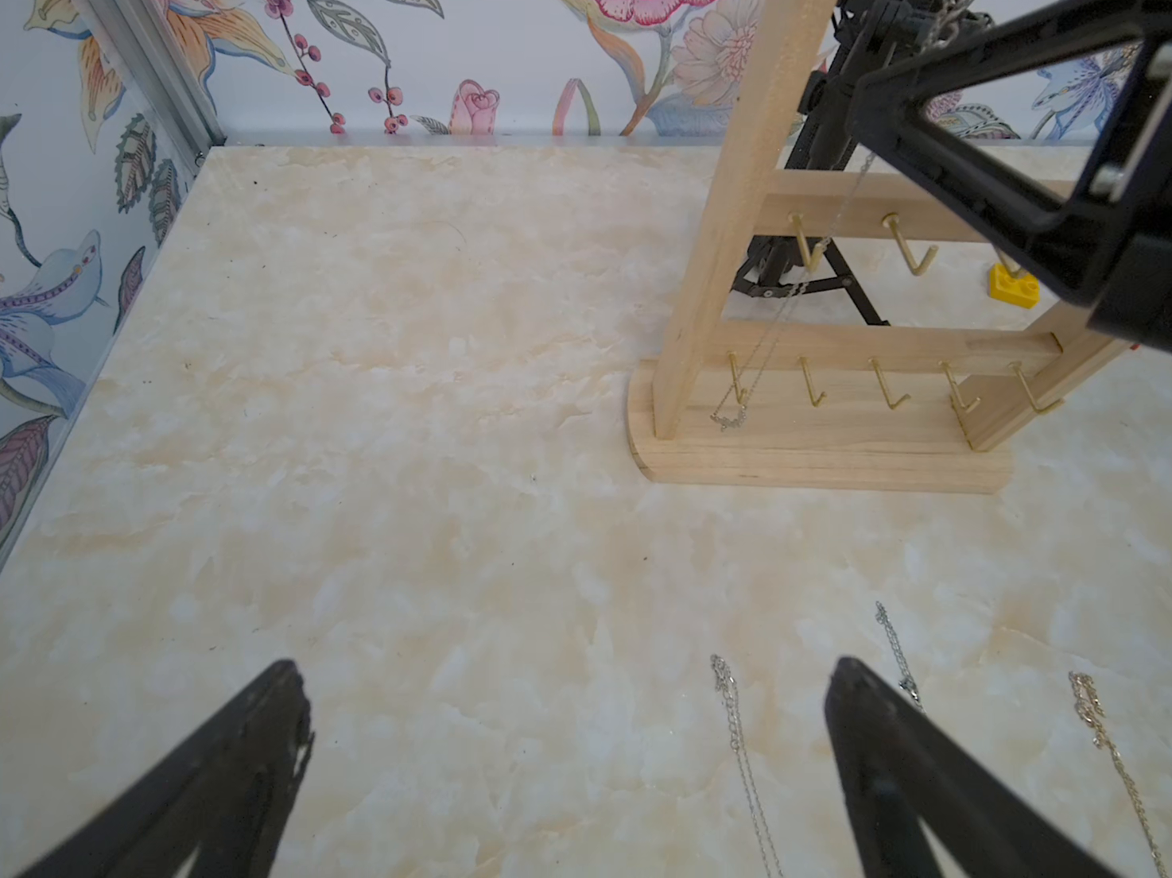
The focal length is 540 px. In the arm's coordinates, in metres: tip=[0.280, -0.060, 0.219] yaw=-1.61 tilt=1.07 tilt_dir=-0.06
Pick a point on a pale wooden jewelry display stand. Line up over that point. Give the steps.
Pale wooden jewelry display stand: pixel (843, 439)
Going straight down, the gripper lands at: (555, 748)
Error right in the image ≈ 0.188 m
Error up in the image ≈ 0.159 m
Image right, in the arm's axes = (cos(yaw), sin(yaw)) = (cos(-1.61), sin(-1.61)) = (-0.039, -0.999)
Image up, in the arm's axes = (-sin(yaw), cos(yaw)) = (0.999, -0.039)
Move = error right · image right + error up · image up = 0.188 · (-0.039, -0.999) + 0.159 · (0.999, -0.039) = (0.152, -0.194) m
New position = tip + move = (0.280, -0.060) + (0.152, -0.194) = (0.432, -0.254) m
Length of the move = √(0.152² + (-0.194)²) = 0.246 m
Already lined up (within 0.02 m)? 0.246 ≥ 0.02, so no
